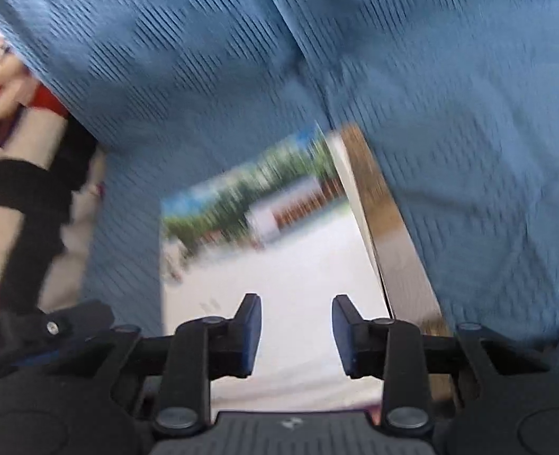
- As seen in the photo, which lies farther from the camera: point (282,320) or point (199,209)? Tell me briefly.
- I think point (199,209).
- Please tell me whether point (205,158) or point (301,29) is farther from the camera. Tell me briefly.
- point (205,158)
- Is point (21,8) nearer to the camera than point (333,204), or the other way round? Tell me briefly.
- I'd say point (333,204).
